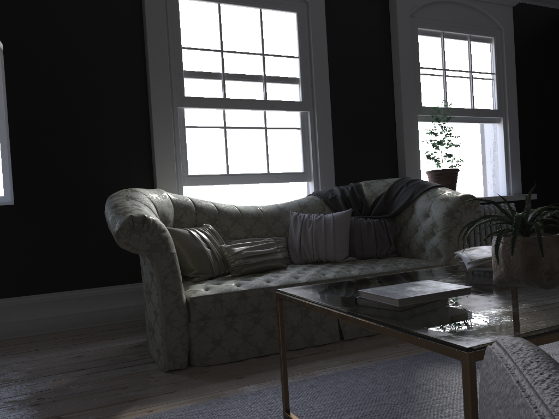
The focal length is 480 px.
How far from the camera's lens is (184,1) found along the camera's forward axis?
447cm

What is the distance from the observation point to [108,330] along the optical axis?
3987mm

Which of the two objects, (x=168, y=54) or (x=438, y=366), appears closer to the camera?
(x=438, y=366)

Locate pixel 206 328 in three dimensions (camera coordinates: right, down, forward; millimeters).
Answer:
(-445, 661, 2933)

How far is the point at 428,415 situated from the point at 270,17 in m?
4.05

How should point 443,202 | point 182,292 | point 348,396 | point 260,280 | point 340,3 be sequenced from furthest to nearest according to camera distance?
point 340,3 → point 443,202 → point 260,280 → point 182,292 → point 348,396

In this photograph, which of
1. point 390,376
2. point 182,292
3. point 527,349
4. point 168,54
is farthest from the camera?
point 168,54

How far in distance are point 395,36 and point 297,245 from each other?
2.95 metres

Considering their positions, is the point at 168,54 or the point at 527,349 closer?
the point at 527,349

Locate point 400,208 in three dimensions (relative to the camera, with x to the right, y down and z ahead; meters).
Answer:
(1.03, -0.09, 4.13)

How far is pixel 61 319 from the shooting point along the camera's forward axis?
407 cm

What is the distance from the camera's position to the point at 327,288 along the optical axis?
204cm

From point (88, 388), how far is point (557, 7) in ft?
24.5

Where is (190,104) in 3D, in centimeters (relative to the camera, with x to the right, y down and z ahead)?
(-82, -106, 446)

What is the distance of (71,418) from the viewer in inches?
88.7

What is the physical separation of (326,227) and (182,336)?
5.28ft

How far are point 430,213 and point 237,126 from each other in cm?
202

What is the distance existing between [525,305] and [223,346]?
1875 mm

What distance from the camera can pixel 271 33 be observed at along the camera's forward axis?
15.9 feet

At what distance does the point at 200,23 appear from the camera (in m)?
4.53

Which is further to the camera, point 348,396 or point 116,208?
point 116,208

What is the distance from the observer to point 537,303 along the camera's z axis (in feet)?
5.03

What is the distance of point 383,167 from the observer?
5489mm
